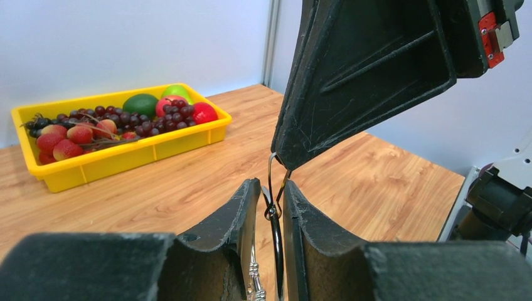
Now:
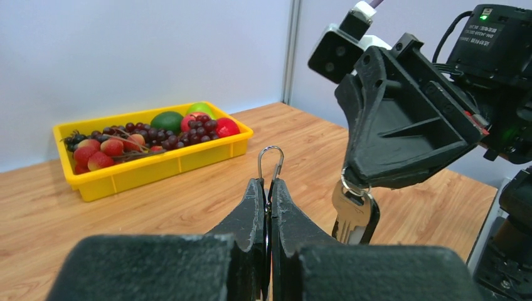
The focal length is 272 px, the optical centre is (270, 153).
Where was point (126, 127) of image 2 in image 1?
[95, 111]
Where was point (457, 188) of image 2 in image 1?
[429, 176]
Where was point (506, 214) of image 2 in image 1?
[471, 205]
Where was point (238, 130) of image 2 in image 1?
[216, 116]
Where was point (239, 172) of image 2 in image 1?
[217, 160]
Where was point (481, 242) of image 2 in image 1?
[447, 230]
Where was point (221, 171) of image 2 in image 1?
[198, 159]
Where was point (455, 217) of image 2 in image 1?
[425, 206]
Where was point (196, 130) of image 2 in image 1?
[172, 115]
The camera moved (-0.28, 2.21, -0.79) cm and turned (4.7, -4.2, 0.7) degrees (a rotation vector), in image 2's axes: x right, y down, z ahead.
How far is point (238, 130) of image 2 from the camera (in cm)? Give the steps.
In image 1: (216, 116)
Lens distortion: small
With the camera's turn undone = (216, 116) rotated by (-4.7, 4.2, -0.7) degrees = (236, 139)
Parallax in y = 139 - 130 = 9 px, too small to triangulate
Depth by eye: about 65.4 cm
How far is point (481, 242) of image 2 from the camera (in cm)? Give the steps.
In image 1: (447, 230)
Lens distortion: small
With the camera's turn undone = (447, 230) rotated by (-4.7, 4.2, -0.7) degrees = (484, 257)
Parallax in y = 257 - 242 = 15 px
Pixels from centre = 257 - 153 = 104 px
Depth = (focal length * move down - pixels from centre * move ahead) / parallax = (272 * 2.21 - 104 * (-0.79)) / 15 = (601.12 - (-82.16)) / 15 = 683.28 / 15 = 45.6 cm
